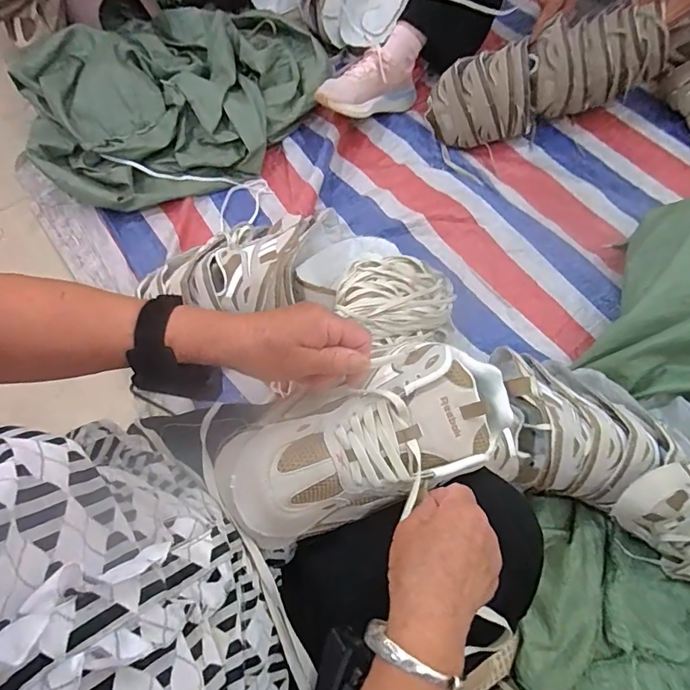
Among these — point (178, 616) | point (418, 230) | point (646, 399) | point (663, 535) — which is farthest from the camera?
point (418, 230)

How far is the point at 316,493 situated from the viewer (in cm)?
38.2

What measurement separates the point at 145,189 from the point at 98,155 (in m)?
0.105

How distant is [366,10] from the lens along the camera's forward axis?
1.190 meters

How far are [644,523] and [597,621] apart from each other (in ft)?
0.526

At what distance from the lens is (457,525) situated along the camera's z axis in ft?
1.028

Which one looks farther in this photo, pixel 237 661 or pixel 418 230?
pixel 418 230

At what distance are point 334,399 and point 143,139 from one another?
2.858 feet

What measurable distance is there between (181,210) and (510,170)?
71.9 cm

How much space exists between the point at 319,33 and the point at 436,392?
1125 mm

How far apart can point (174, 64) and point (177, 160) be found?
0.757 feet

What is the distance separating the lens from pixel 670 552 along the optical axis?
0.656 meters

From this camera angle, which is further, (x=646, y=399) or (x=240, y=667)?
(x=646, y=399)

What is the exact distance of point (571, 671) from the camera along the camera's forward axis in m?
0.630

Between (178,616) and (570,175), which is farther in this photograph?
(570,175)

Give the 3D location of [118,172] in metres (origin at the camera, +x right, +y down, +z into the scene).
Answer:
(-0.473, -0.359, 1.009)

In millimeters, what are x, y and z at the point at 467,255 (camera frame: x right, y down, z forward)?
(248, -179, 962)

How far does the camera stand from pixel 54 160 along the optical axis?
1011 millimetres

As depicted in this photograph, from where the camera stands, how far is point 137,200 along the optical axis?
1.003 m

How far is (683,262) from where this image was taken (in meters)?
0.744

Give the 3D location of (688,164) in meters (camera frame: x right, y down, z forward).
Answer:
(0.749, -0.391, 1.040)

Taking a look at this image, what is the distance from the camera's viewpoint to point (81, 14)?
114.3cm

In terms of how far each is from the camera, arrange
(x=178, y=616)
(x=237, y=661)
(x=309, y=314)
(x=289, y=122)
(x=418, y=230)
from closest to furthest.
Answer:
(x=178, y=616)
(x=237, y=661)
(x=309, y=314)
(x=418, y=230)
(x=289, y=122)
